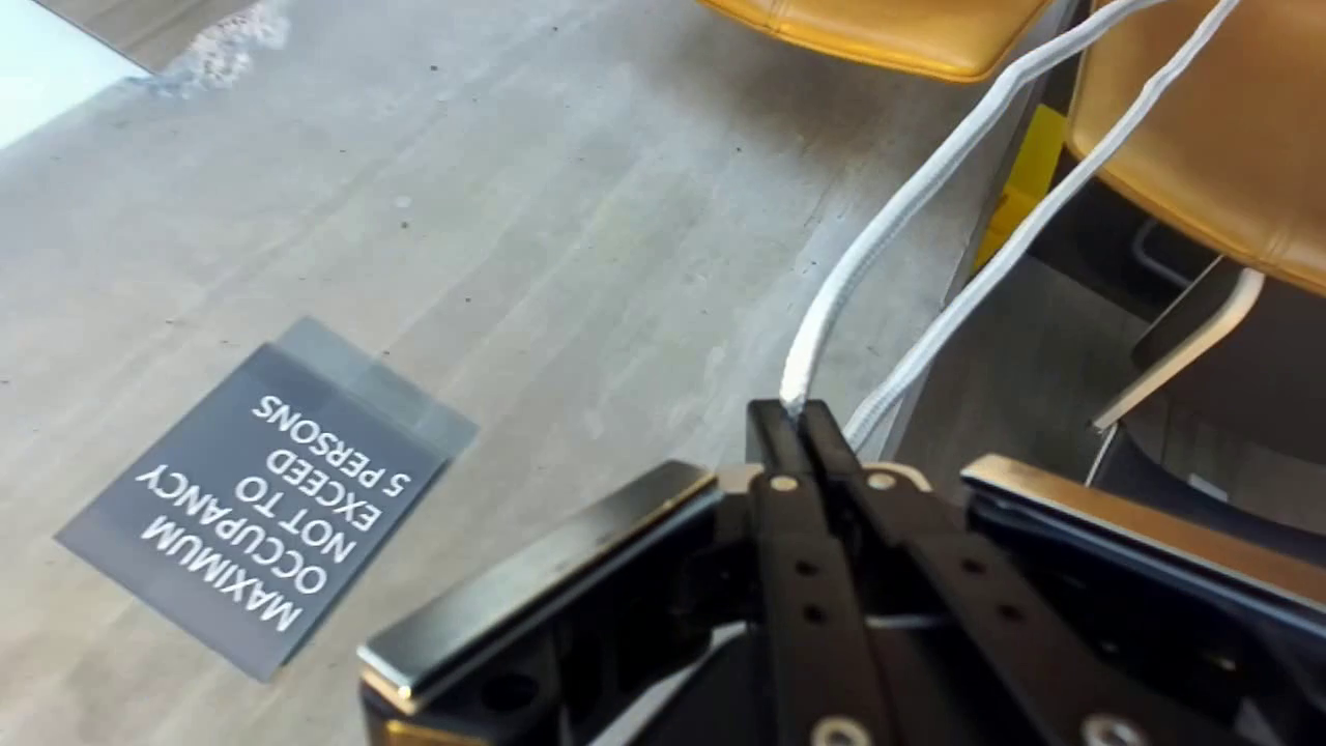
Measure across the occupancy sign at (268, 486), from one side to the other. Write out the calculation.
True span ~ 16.6 cm
Edge pixels: (183, 417), (367, 566)
Apparent span = sqrt((367 - 183)**2 + (566 - 417)**2) = 237 px
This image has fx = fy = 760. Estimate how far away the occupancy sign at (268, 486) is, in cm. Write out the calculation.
Distance from the camera = focal length * true span / apparent span = 760 * 16.6 / 237 = 53.2 cm
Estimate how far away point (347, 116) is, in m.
0.696
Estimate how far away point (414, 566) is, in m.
0.506
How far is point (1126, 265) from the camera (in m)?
1.607
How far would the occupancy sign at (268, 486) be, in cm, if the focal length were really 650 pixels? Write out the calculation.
Distance from the camera = focal length * true span / apparent span = 650 * 16.6 / 237 = 45.5 cm
